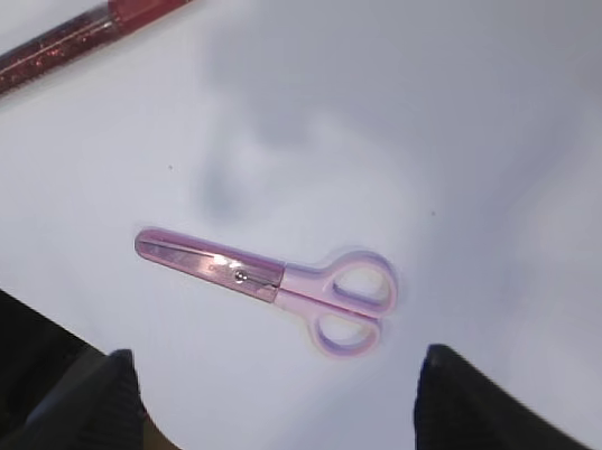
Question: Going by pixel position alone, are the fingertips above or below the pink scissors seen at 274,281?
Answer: In the photo, the fingertips are below the pink scissors seen at 274,281.

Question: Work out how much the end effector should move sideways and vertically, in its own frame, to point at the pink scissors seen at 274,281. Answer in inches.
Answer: Shift 0.1 inches right and 1.8 inches down.

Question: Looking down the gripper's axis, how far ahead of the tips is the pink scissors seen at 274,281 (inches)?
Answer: The pink scissors seen at 274,281: 4.9 inches.

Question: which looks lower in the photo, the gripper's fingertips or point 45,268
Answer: The gripper's fingertips are lower in the photo.

